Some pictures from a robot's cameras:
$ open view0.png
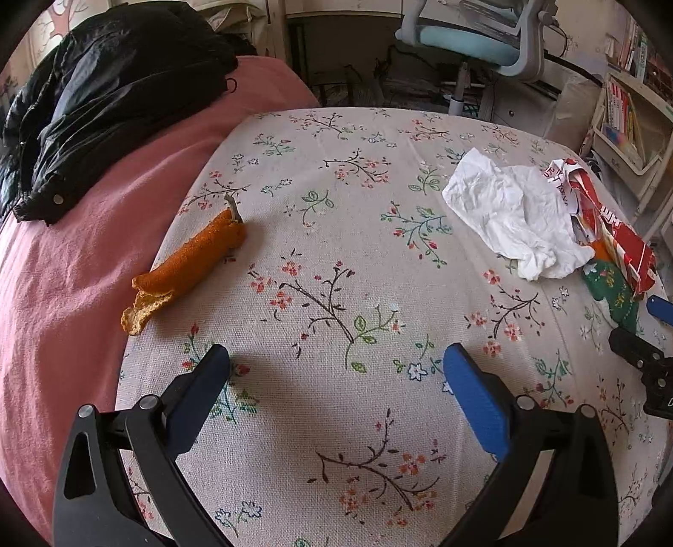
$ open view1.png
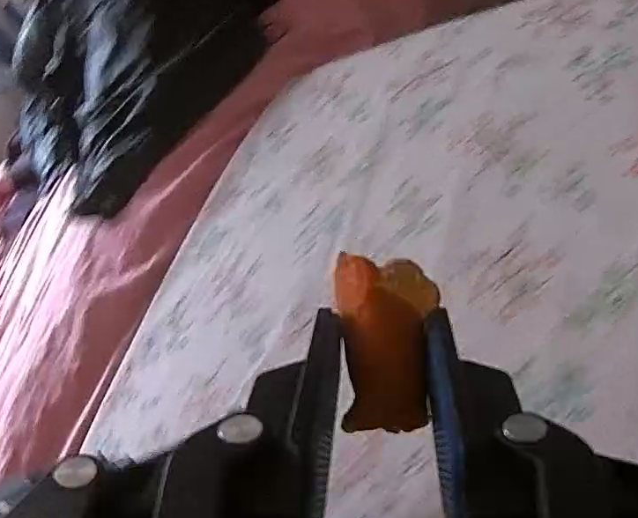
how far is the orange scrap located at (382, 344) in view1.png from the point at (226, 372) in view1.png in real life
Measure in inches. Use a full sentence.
The 3D distance between the point at (226, 372) in view1.png and the orange scrap located at (382, 344) in view1.png comes to 10.1 inches.
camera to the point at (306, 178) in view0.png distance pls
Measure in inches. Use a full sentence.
Along the camera's viewing axis, the point at (306, 178) in view0.png is 7.2 inches out.
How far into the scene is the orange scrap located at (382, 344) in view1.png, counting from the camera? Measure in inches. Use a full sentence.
From the lens, the orange scrap located at (382, 344) in view1.png is about 4.5 inches away.
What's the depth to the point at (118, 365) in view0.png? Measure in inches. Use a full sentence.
Measured from the camera, the point at (118, 365) in view0.png is 4.0 inches away.
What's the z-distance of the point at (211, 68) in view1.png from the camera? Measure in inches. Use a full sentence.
The distance between the camera and the point at (211, 68) in view1.png comes out to 22.5 inches.
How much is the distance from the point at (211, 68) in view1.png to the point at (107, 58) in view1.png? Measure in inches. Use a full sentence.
The Euclidean distance from the point at (211, 68) in view1.png to the point at (107, 58) in view1.png measures 7.3 inches.
